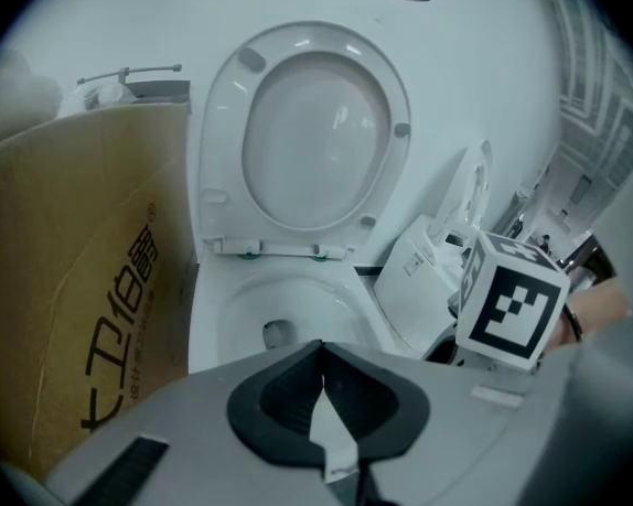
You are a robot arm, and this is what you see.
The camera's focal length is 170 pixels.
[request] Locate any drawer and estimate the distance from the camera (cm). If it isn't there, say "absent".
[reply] absent
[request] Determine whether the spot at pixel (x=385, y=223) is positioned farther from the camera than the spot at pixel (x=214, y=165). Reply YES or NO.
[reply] YES
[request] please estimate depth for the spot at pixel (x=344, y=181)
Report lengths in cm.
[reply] roughly 29.5 centimetres
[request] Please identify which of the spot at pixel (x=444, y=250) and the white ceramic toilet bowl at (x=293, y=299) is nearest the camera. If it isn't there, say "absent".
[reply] the white ceramic toilet bowl at (x=293, y=299)
